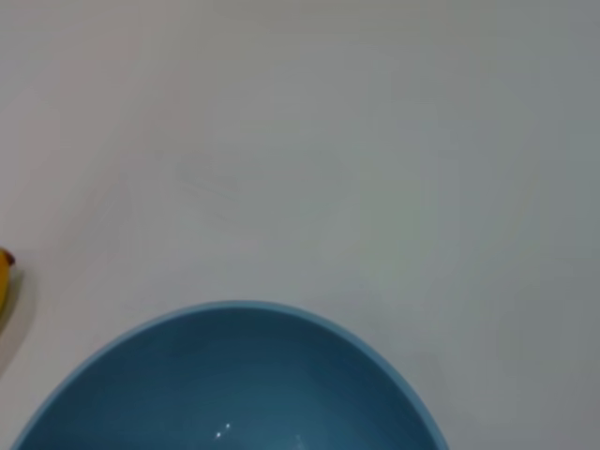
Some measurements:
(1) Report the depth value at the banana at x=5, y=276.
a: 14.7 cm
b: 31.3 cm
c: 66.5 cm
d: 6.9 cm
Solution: b
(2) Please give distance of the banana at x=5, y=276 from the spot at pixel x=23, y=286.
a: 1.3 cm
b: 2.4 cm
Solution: a
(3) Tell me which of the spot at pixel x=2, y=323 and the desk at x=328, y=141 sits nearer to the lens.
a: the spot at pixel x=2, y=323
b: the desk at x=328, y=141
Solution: a
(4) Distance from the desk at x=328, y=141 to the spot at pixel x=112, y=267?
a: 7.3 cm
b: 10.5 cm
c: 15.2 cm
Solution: c
